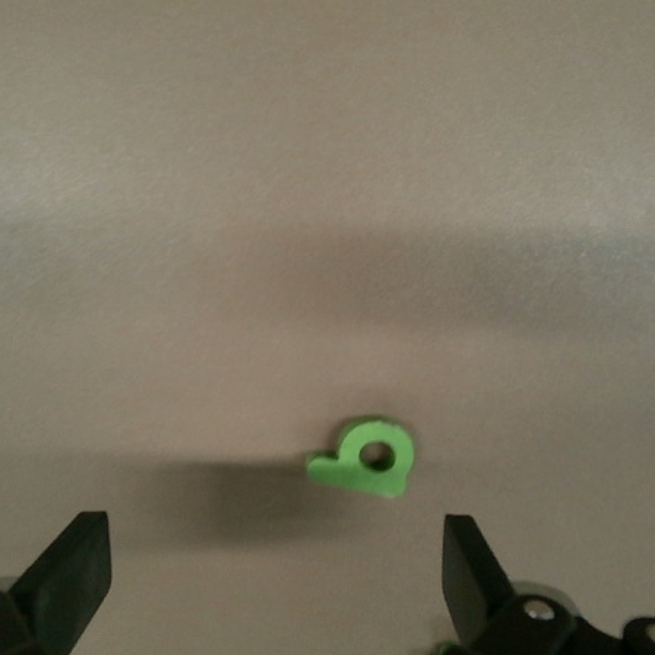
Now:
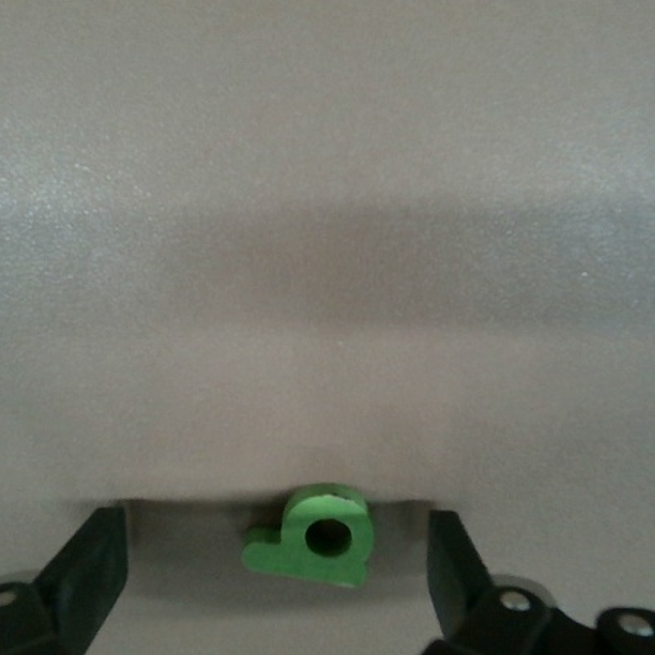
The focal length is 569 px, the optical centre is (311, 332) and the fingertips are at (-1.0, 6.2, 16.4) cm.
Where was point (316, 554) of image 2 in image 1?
[367, 470]
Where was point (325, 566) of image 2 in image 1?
[373, 480]
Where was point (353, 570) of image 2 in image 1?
[395, 483]
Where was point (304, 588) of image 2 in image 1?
[353, 500]
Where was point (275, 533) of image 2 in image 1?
[332, 453]
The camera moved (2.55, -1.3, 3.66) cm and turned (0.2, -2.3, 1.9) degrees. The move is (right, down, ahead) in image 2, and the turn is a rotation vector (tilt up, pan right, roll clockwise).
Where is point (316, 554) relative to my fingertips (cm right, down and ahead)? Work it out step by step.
Match in image 1: (367, 470)
Lens distortion: small
With the camera's turn undone = (367, 470) rotated by (-0.2, 2.3, -1.9) degrees = (395, 470)
Parallax in y = 470 - 554 = -84 px
Pixels from centre = 470 - 332 = 138 px
Depth = (focal length × move down - pixels from centre × move ahead) / parallax = (569 × (-1.3) - 138 × 3.66) / (-84) = (-739.7 - 505.08) / (-84) = -1244.78 / (-84) = 14.8 cm
Right of the camera = (x - centre x) × depth / focal length = (316 - 311) × 14.8 / 569 = 0.1 cm
Down from the camera = (y - centre y) × depth / focal length = (554 - 332) × 14.8 / 569 = 5.8 cm
Offset = (right, down, depth) - fingertips = (0.1, 5.8, 14.8) - (-1.0, 6.2, 16.4) = (1.1, -0.4, -1.6) cm
Would the fingertips close on that exact spot? yes
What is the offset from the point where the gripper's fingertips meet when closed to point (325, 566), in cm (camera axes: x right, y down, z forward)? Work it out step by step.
Match in image 1: (373, 480)
Lens distortion: small
With the camera's turn undone = (373, 480) rotated by (-0.2, 2.3, -1.9) degrees = (401, 480)
Parallax in y = 480 - 566 = -86 px
Pixels from centre = 480 - 332 = 148 px
Depth = (focal length × move down - pixels from centre × move ahead) / parallax = (569 × (-1.3) - 148 × 3.66) / (-86) = (-739.7 - 541.68) / (-86) = -1281.38 / (-86) = 14.9 cm
Right of the camera = (x - centre x) × depth / focal length = (325 - 311) × 14.9 / 569 = 0.4 cm
Down from the camera = (y - centre y) × depth / focal length = (566 - 332) × 14.9 / 569 = 6.1 cm
Offset = (right, down, depth) - fingertips = (0.4, 6.1, 14.9) - (-1.0, 6.2, 16.4) = (1.4, -0.1, -1.5) cm
Would the fingertips close on that exact spot? yes
